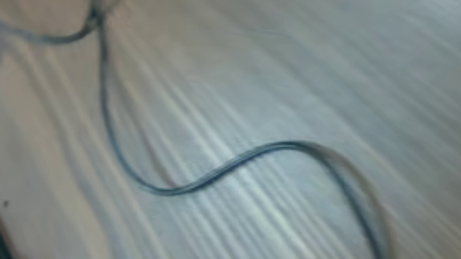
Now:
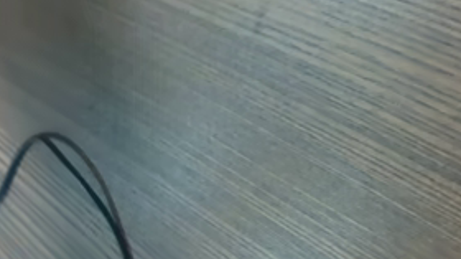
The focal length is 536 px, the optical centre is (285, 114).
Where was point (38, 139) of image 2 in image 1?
[301, 149]
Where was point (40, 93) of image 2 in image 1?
[326, 95]
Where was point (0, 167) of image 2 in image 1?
[208, 154]
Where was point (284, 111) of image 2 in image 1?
out of view
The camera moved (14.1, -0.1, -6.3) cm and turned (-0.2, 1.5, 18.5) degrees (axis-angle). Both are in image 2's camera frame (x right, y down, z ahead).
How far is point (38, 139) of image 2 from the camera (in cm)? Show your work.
Match in image 1: (301, 149)
Lens distortion: small
Corrected for the turn = (301, 149) rotated by (0.2, -1.5, -18.5) degrees = (297, 142)
Parallax in x = 297 - 38 = 259 px
Pixels from centre = 297 - 285 = 12 px
Depth = (focal length * move right - pixels from centre * move ahead) / parallax = (536 * 14.1 - 12 * (-6.3)) / 259 = (7557.6 - (-75.6)) / 259 = 7633.2 / 259 = 29.5 cm
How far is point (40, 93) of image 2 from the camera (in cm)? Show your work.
Match in image 1: (326, 95)
Lens distortion: small
Corrected for the turn = (326, 95) rotated by (0.2, -1.5, -18.5) degrees = (304, 83)
Parallax in x = 304 - 40 = 264 px
Pixels from centre = 304 - 285 = 19 px
Depth = (focal length * move right - pixels from centre * move ahead) / parallax = (536 * 14.1 - 19 * (-6.3)) / 264 = (7557.6 - (-119.7)) / 264 = 7677.3 / 264 = 29.1 cm
